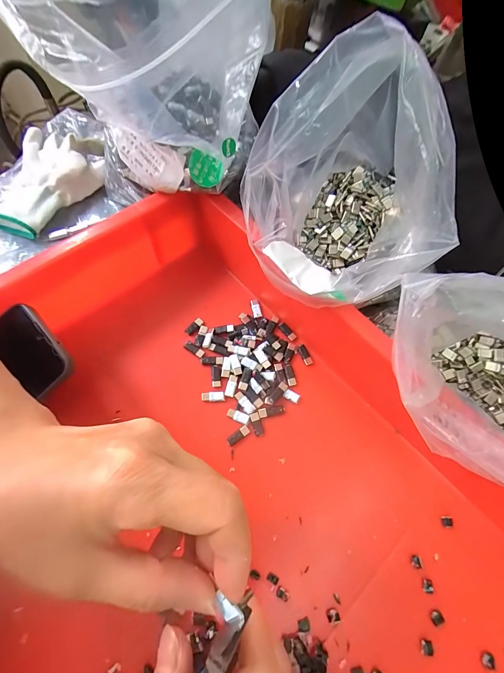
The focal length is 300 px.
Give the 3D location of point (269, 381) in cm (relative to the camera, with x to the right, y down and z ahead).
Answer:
(1.6, 4.4, 28.9)

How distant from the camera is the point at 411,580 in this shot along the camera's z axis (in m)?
0.232

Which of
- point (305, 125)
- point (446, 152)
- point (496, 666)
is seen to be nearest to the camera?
point (446, 152)

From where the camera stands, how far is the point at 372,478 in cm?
26.3

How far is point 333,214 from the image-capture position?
0.932ft

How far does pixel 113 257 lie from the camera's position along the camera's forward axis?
0.931ft

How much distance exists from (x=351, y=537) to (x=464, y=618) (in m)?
0.092

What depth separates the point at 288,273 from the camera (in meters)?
0.229

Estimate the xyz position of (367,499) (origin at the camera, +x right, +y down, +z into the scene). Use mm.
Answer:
(99, 140, 256)

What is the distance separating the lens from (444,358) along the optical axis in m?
0.259

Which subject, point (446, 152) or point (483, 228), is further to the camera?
point (483, 228)

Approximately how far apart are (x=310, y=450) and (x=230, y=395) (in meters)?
0.088

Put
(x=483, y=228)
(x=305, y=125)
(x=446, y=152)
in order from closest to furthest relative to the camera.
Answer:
(x=446, y=152)
(x=305, y=125)
(x=483, y=228)

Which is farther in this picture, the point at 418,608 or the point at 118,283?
the point at 118,283

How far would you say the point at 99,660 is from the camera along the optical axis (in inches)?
8.47

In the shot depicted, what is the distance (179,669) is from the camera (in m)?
0.136

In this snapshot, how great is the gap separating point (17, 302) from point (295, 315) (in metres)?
0.247

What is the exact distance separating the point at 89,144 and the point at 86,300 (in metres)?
0.224

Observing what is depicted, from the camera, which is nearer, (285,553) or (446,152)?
(446,152)

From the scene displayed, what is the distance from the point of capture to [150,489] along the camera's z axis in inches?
4.10

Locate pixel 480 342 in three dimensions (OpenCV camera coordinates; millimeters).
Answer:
(198, 5, 262)

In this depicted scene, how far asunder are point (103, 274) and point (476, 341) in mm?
345

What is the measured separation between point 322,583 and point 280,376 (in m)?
0.166
